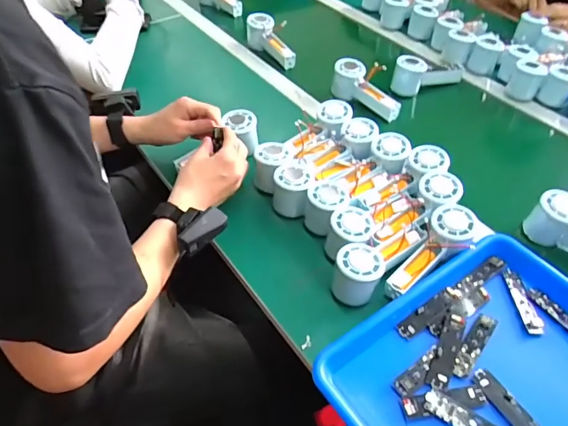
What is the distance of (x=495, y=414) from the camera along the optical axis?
454mm

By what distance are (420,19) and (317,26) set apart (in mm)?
372

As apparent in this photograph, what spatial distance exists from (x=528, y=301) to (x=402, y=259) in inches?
6.53

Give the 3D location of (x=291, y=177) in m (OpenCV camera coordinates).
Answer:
(0.011, -0.050, 0.643)

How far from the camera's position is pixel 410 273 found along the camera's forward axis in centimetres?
55.6

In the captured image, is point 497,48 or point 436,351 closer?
point 436,351

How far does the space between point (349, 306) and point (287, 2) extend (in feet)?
3.617

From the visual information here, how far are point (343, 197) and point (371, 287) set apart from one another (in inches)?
5.26

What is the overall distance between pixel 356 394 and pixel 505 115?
2.298 ft

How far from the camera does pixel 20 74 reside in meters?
0.277

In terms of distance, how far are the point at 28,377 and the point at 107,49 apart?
65.1cm

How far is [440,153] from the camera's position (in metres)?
0.672

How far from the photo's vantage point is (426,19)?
3.433 ft

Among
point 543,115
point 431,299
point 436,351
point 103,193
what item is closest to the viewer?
point 103,193

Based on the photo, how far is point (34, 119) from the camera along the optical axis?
0.933ft

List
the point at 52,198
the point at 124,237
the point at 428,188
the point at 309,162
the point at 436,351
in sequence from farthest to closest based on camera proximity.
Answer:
the point at 309,162 > the point at 428,188 > the point at 436,351 > the point at 124,237 > the point at 52,198

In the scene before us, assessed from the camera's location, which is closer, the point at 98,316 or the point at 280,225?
the point at 98,316

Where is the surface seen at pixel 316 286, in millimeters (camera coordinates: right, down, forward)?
(43, 99, 591)

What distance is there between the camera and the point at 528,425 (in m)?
0.445

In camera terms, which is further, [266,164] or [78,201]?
[266,164]

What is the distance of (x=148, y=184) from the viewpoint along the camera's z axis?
0.809m

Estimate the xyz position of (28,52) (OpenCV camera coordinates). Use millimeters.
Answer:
(-163, -101, 287)

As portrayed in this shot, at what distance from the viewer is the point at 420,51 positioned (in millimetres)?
1061
